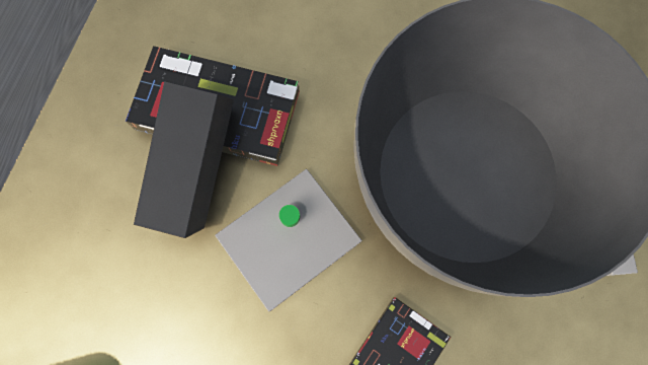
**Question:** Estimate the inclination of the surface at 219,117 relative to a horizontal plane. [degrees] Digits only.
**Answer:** 90

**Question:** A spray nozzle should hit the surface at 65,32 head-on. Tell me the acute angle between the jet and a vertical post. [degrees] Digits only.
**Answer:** 90

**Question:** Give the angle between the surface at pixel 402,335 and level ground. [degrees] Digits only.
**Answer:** 0

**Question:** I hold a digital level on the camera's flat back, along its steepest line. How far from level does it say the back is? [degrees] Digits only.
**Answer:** 13

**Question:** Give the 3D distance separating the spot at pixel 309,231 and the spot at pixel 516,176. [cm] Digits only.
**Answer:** 18

